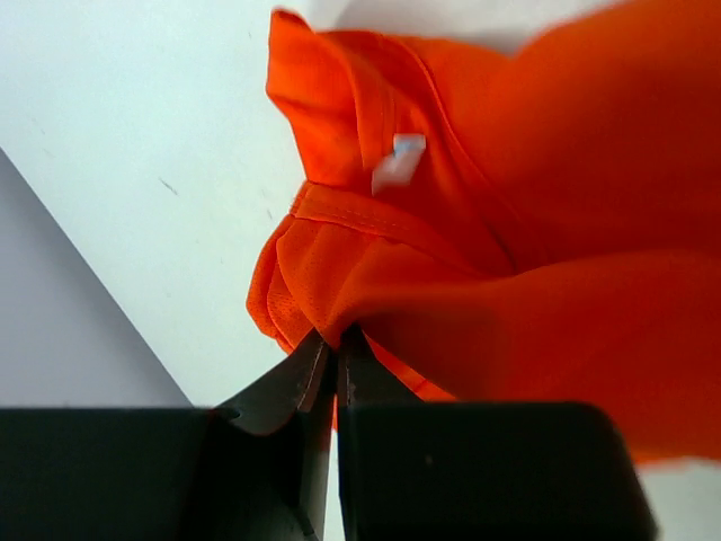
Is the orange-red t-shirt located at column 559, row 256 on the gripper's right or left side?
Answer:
right
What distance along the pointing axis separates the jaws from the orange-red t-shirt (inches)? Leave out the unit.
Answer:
0.9
